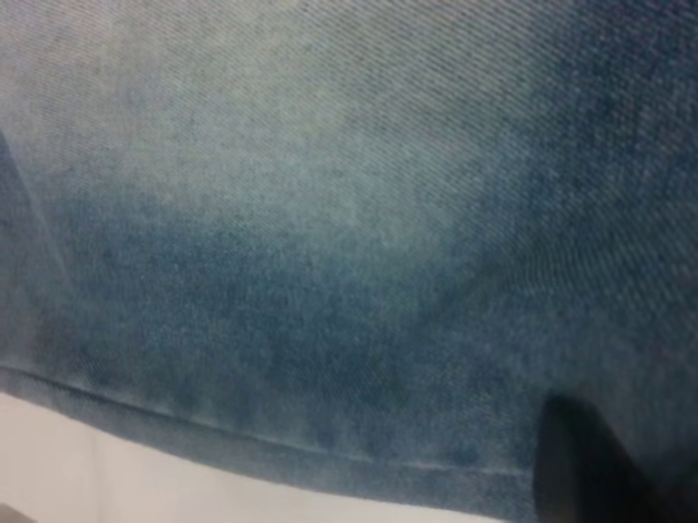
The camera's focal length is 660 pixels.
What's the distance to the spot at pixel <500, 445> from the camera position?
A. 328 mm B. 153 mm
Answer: B
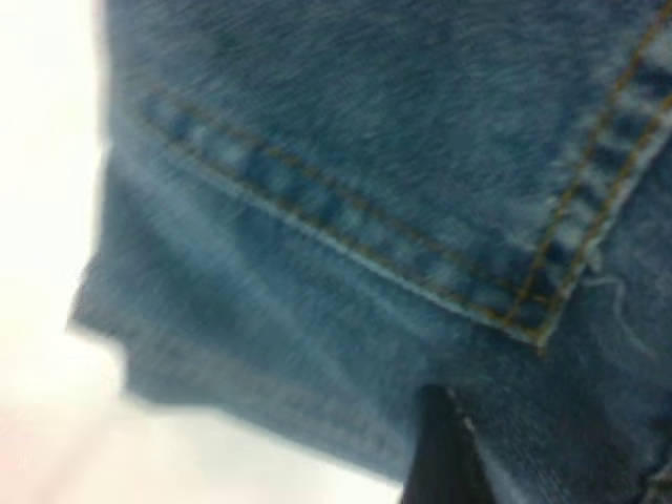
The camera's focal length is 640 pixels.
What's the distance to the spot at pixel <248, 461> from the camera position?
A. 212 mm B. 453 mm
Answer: A
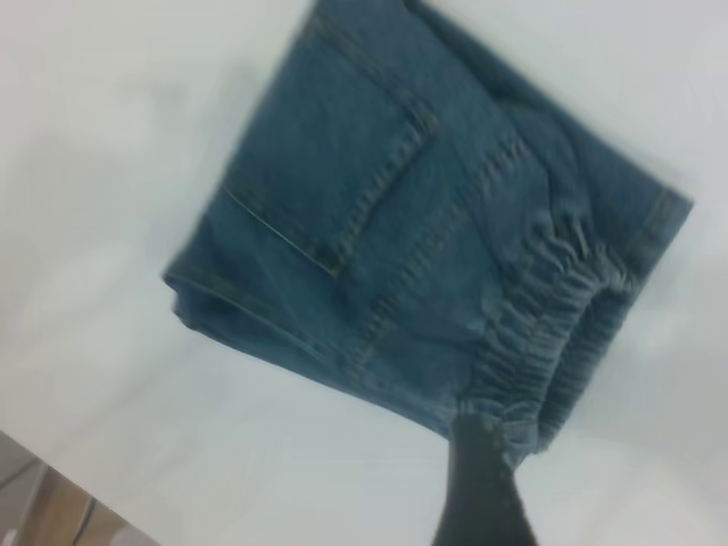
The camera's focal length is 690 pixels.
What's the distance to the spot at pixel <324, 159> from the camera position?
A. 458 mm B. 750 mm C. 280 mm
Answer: A
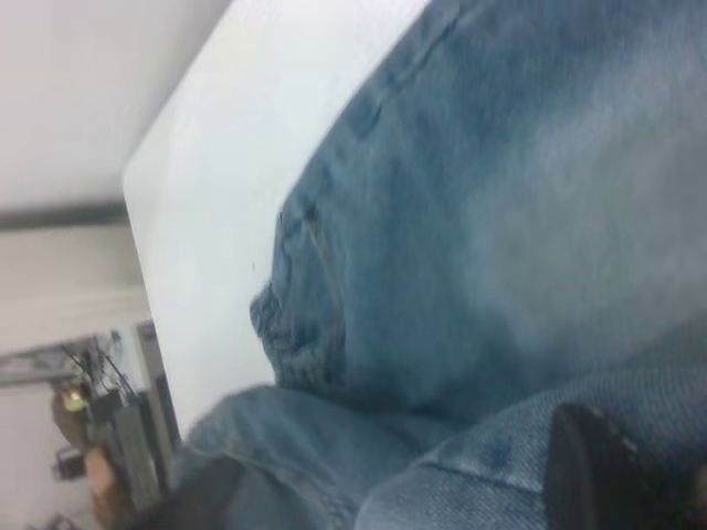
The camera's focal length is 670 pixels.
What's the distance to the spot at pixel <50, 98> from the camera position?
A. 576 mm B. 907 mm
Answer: A
